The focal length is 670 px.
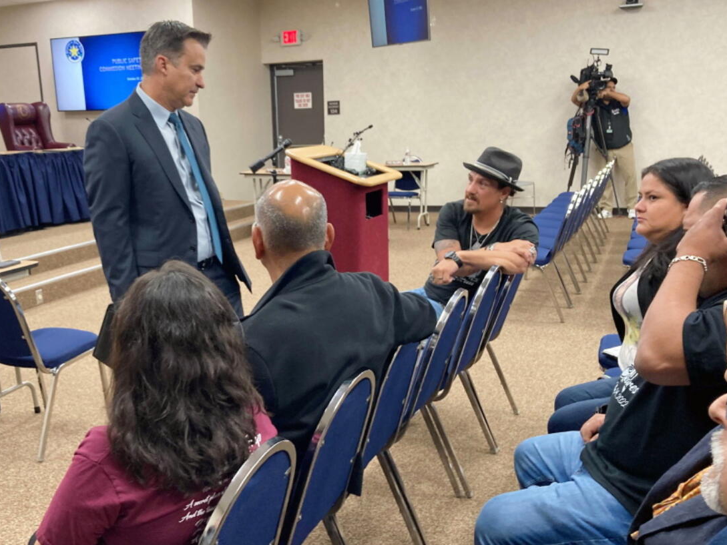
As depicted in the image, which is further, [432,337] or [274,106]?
[274,106]

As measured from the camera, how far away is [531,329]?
167 inches

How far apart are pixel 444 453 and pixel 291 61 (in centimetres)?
794

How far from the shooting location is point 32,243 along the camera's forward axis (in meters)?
6.34

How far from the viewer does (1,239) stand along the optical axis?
6.55 metres

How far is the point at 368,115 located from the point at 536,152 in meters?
2.29

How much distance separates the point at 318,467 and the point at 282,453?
246mm

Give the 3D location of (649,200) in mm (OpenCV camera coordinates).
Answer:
(865, -218, 2032)

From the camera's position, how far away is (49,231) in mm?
7030

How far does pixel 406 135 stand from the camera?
8.98 meters

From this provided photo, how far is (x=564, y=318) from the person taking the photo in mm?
4446

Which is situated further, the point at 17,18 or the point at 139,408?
the point at 17,18

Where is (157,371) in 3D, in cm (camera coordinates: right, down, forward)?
(-33, 16, 107)

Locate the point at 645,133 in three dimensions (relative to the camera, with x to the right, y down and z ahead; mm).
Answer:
(3327, -1648, 7928)

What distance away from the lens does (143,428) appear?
1.06m

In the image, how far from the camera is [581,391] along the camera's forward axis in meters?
2.10

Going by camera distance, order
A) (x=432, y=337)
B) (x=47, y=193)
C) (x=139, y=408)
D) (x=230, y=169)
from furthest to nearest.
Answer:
(x=230, y=169)
(x=47, y=193)
(x=432, y=337)
(x=139, y=408)

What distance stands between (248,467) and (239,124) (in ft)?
27.6

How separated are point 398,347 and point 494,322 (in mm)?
1130

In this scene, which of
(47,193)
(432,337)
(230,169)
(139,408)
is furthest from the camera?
(230,169)

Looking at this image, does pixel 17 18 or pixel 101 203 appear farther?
pixel 17 18

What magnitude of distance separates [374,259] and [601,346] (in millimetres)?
2368

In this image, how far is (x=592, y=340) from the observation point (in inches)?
157
